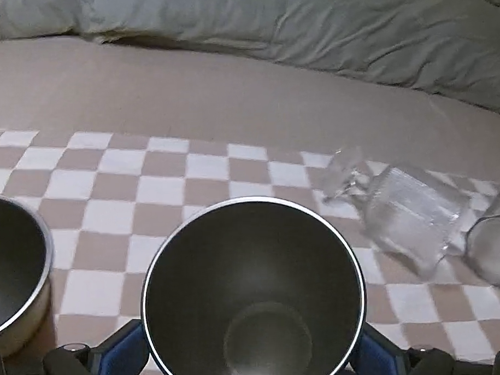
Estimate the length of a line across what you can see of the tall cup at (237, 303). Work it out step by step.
True span: about 7.5 cm
Edges: (141, 297), (366, 313)
Span in the image = sqrt((366 - 141)^2 + (313 - 297)^2) = 226 px
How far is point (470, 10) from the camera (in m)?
1.008
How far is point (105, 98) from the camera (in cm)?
61.4
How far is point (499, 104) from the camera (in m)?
1.003
